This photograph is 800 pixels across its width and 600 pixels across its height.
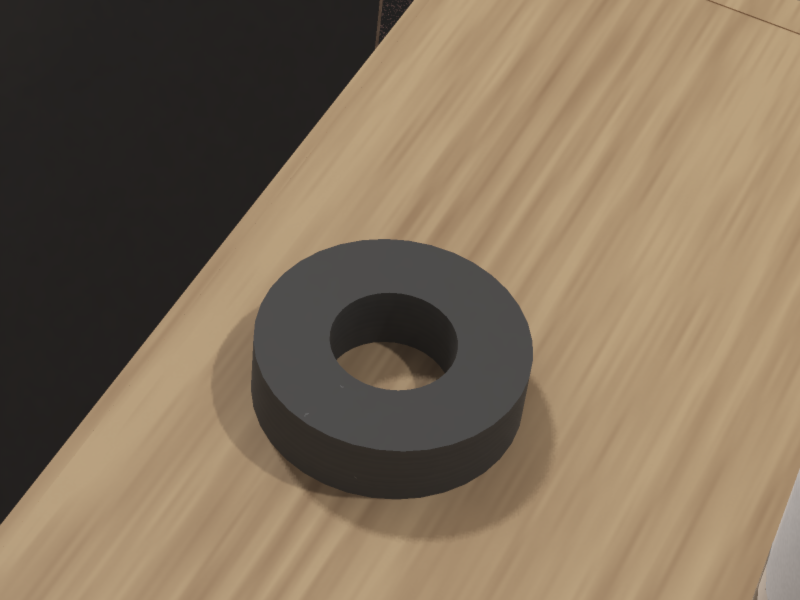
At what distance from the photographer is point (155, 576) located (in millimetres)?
507

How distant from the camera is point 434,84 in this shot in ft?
2.066

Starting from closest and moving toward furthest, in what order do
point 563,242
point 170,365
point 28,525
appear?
point 28,525 → point 170,365 → point 563,242

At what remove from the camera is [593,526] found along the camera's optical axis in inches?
20.75

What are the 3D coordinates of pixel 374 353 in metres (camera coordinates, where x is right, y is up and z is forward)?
(-0.007, -0.014, 0.558)

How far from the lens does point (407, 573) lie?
513 mm

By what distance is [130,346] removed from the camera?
4.445 ft

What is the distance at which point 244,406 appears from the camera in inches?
21.38

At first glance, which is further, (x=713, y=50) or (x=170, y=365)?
(x=713, y=50)

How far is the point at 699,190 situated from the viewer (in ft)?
1.999

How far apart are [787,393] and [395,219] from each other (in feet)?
0.380

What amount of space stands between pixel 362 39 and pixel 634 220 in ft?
3.505

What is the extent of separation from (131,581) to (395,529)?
0.065 m

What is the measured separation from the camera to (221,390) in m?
0.546

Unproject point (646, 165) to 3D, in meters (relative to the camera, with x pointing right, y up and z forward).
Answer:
(0.070, 0.038, 0.614)

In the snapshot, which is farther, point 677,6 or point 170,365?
point 677,6

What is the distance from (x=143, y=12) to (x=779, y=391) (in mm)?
685

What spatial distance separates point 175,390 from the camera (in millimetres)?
545

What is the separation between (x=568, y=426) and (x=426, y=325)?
4.4 centimetres

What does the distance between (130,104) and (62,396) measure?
18.1 cm

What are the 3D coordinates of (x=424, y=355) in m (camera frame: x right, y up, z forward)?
(0.006, -0.014, 0.559)

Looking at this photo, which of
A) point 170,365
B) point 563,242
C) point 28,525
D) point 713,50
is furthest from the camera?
point 713,50

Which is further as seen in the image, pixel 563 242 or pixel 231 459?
pixel 563 242
